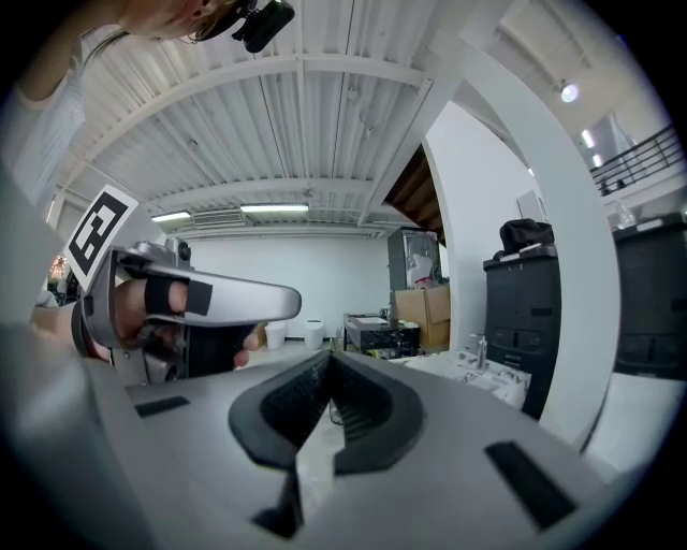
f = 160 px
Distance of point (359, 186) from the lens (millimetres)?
about 2339 mm

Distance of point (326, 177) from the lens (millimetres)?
about 2304 mm

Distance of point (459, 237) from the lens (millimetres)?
about 1070 mm

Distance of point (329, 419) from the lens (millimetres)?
about 1134 mm

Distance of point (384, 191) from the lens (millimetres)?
about 2236 mm

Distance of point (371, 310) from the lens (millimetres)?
about 3660 mm

